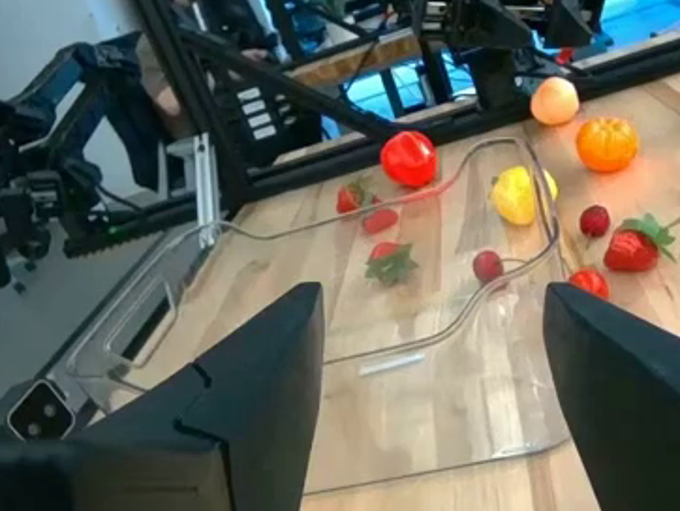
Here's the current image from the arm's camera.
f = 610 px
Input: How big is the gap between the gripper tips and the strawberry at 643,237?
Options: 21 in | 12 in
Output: 12 in
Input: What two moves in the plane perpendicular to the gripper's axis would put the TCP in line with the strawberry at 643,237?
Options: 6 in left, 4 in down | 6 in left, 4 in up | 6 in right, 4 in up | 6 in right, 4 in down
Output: 6 in right, 4 in down
